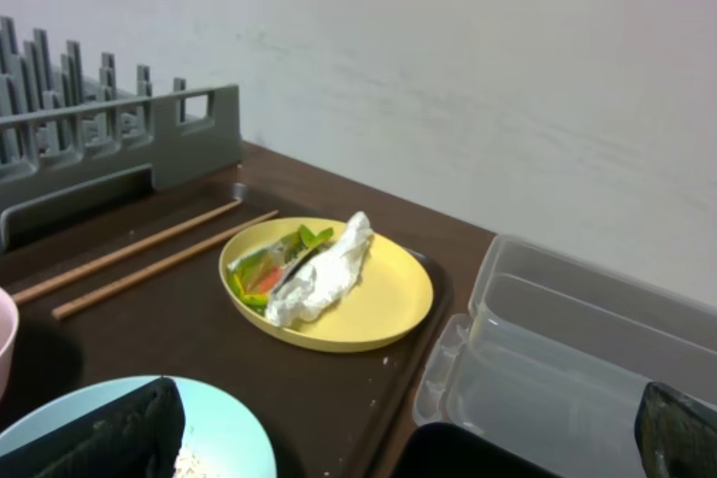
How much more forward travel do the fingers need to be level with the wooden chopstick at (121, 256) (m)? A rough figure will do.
0.27 m
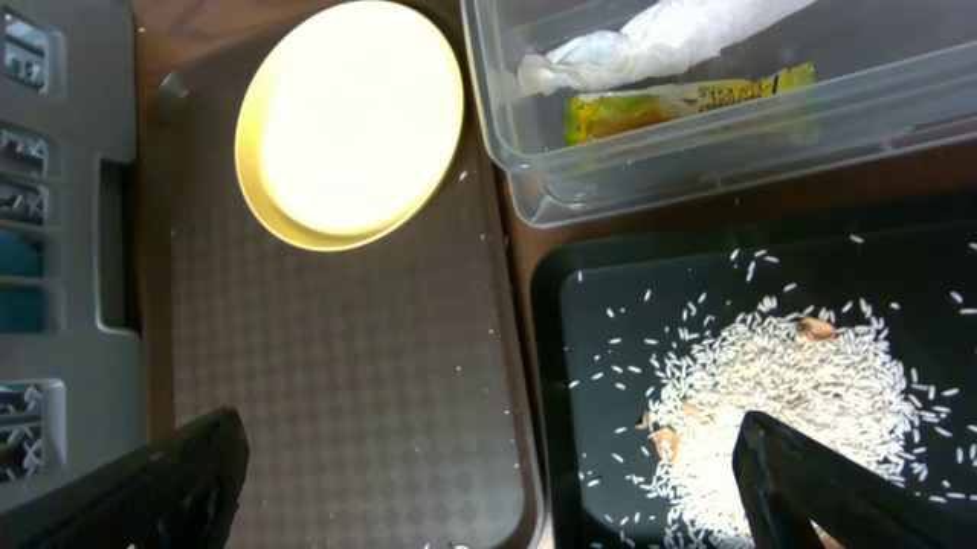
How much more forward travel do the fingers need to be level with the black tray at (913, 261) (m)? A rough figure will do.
0.16 m
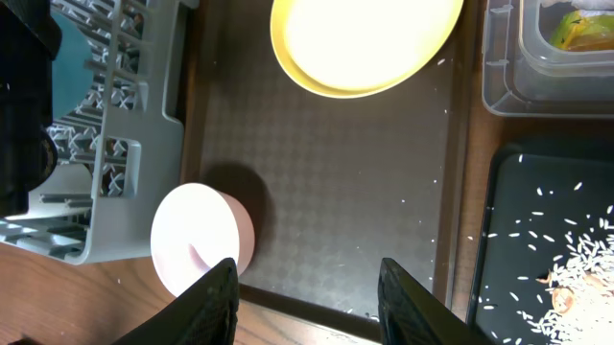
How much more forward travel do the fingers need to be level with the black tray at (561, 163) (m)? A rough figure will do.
0.14 m
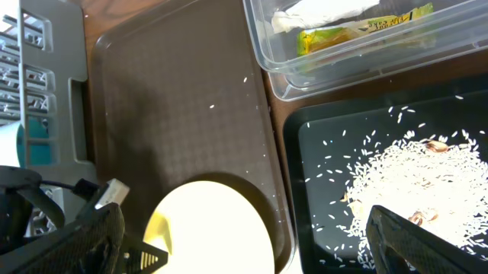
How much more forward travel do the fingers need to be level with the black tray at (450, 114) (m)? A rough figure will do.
0.16 m
